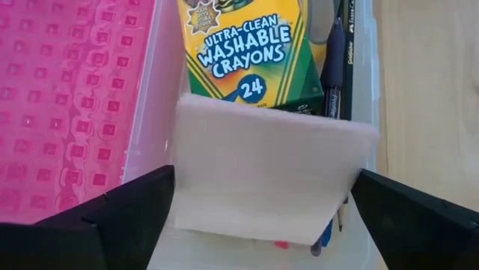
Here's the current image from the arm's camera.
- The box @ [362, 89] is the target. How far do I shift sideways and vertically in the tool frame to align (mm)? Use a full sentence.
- The gripper should go 63 mm to the right and 33 mm up.
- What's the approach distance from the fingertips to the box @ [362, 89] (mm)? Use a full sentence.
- Moving straight along its axis, the tool tip reaches the level of the box @ [362, 89] after 51 mm.
